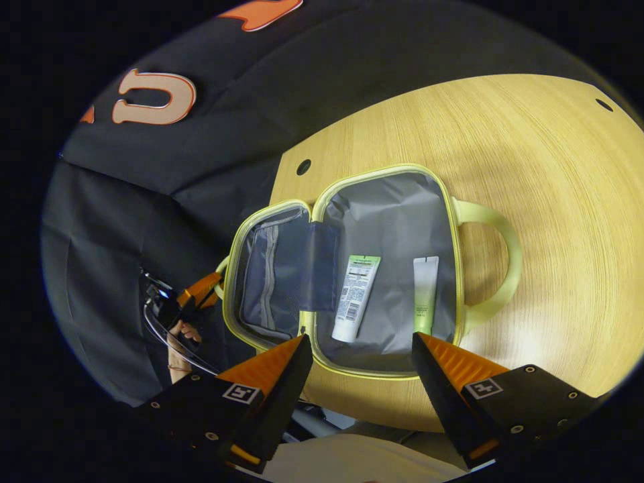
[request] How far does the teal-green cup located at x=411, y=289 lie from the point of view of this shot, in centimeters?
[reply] This image doesn't seem to have a teal-green cup in it.
[request] Estimate the distance between the camera and the suitcase located at x=387, y=268. Give it in centimeters.
[reply] 30.3 centimetres
[request] Compute the depth difference, the spot at x=339, y=217 minus the spot at x=431, y=361. Give it in centimeters.
[reply] 28.3 centimetres
